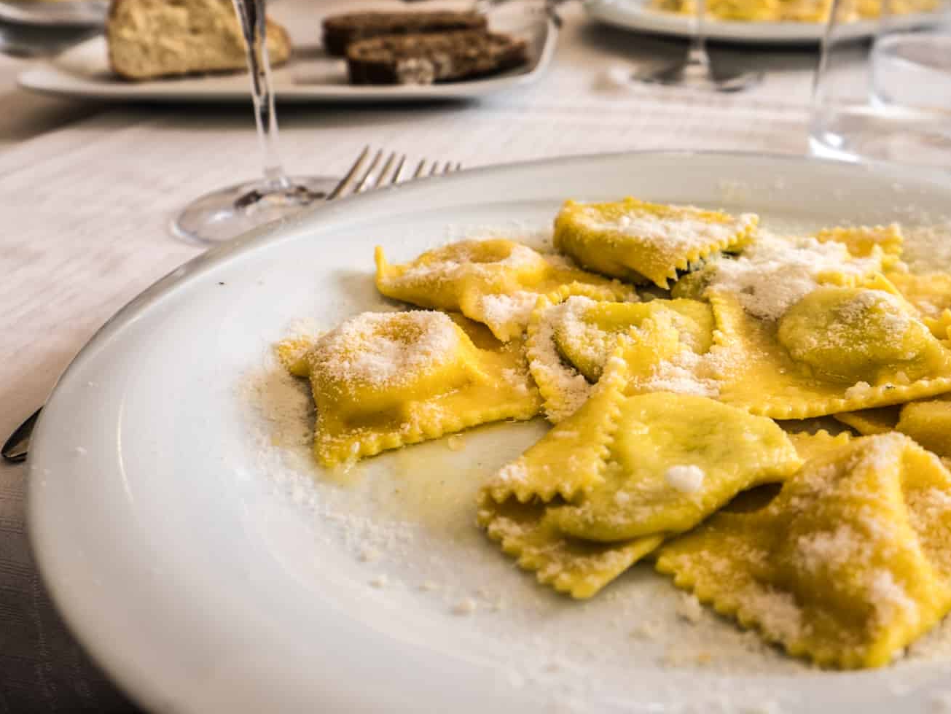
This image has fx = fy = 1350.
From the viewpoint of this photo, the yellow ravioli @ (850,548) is 9.5 in away.
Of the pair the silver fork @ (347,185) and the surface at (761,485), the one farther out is the silver fork @ (347,185).
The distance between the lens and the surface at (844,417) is 11.2 in.
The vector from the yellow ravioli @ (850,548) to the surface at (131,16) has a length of 14.2 in.
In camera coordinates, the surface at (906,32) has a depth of 16.8 in.
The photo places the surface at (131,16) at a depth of 19.5 in.
